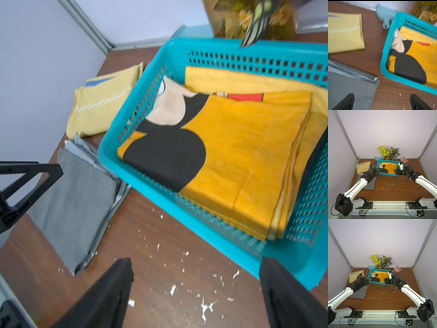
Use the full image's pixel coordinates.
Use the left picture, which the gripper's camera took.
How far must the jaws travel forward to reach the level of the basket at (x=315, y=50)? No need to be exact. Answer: Something like 20 centimeters.
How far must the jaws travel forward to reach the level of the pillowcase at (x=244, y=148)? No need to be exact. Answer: Something like 20 centimeters.
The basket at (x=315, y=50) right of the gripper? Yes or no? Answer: yes
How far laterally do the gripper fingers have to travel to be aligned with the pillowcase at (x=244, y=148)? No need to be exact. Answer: 9 centimeters right to line up with the pillowcase at (x=244, y=148).
